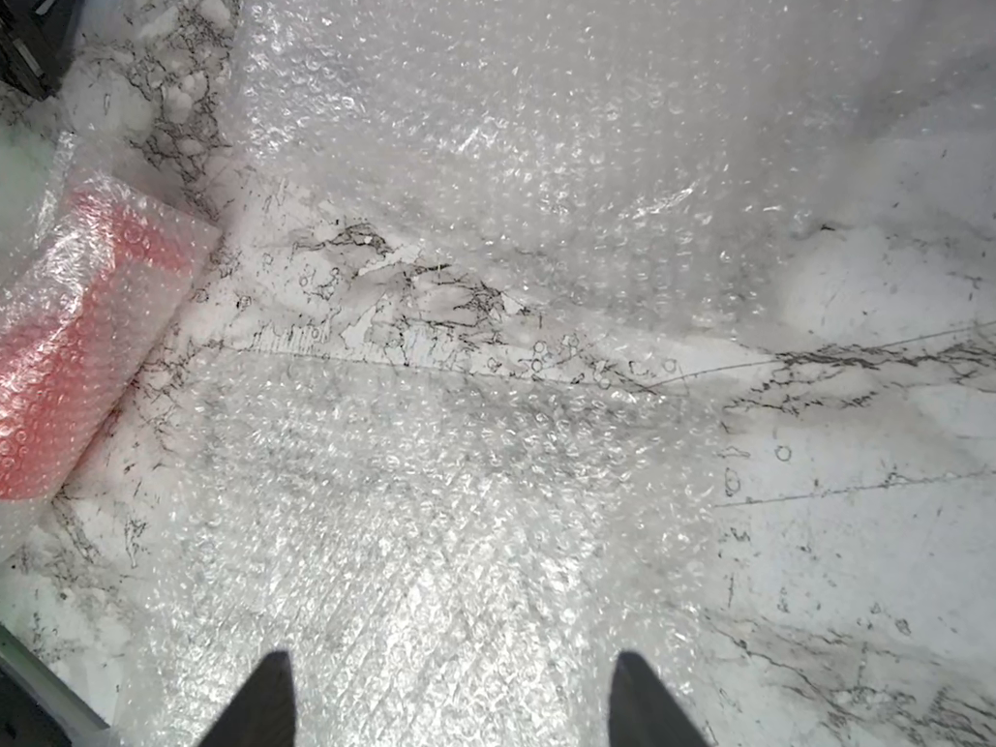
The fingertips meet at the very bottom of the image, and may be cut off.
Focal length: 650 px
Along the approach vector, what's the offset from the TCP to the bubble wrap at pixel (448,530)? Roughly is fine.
18 centimeters.

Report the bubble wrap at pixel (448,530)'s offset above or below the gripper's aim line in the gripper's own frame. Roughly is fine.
Down 14 centimeters.

